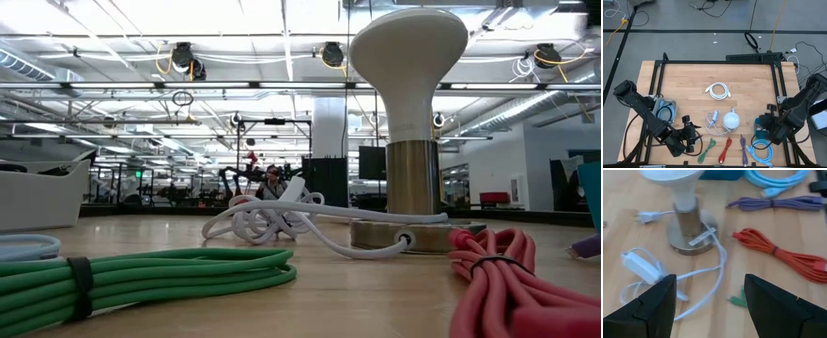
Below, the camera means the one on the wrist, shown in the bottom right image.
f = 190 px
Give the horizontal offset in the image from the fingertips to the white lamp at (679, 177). 1.0in to the left
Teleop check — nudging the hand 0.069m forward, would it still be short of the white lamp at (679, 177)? Yes
